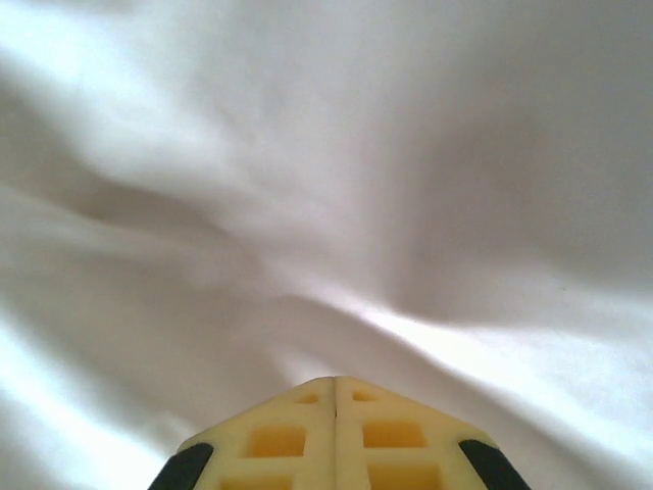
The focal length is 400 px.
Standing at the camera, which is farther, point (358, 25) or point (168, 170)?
point (168, 170)

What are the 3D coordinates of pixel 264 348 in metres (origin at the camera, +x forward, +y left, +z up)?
(0.143, 0.023, -0.037)

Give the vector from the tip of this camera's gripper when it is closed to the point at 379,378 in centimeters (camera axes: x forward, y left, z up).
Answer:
(3.9, -1.5, -0.9)

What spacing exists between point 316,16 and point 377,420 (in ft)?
0.314

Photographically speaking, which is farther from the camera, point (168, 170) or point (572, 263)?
point (168, 170)

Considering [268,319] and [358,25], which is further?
[268,319]

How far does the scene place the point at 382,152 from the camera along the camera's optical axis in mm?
108

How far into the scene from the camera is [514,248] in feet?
0.347

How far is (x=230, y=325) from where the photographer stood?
0.474ft

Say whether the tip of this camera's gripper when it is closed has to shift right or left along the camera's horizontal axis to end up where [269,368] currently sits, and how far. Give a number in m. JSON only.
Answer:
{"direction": "left", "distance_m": 0.023}

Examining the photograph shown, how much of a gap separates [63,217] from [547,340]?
0.569 ft

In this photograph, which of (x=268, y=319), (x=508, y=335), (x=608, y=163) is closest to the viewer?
(x=608, y=163)

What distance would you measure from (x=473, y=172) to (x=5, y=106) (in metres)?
0.164

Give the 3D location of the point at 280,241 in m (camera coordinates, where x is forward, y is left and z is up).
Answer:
(0.127, 0.016, 0.001)

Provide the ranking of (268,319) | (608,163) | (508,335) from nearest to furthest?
(608,163), (508,335), (268,319)

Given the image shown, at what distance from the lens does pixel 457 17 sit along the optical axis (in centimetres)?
9.3

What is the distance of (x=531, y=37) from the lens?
89 millimetres

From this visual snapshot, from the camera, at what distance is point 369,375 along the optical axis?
0.438 feet

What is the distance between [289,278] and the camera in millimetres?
131

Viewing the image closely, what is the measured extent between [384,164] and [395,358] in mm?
62

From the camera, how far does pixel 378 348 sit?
5.08 inches

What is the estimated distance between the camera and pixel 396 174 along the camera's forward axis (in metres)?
0.109

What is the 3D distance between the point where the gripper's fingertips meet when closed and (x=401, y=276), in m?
0.041

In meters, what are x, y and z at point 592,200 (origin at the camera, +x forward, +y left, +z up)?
(0.096, -0.064, 0.011)

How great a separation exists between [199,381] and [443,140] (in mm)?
124

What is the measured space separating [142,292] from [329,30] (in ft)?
0.377

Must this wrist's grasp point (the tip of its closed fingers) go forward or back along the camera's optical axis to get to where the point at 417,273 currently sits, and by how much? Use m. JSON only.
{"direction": "forward", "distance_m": 0.023}
